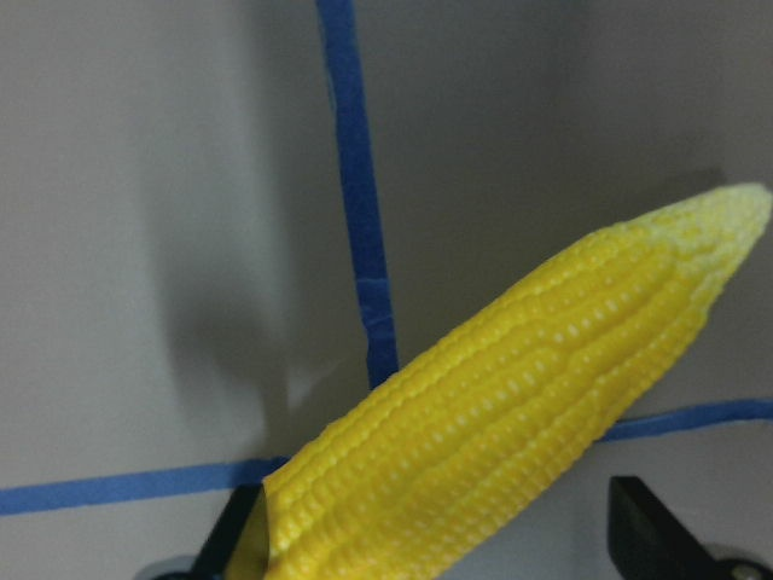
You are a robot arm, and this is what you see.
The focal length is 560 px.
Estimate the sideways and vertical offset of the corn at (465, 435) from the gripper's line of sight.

Needs 0.7cm right and 2.4cm up to point at the corn.

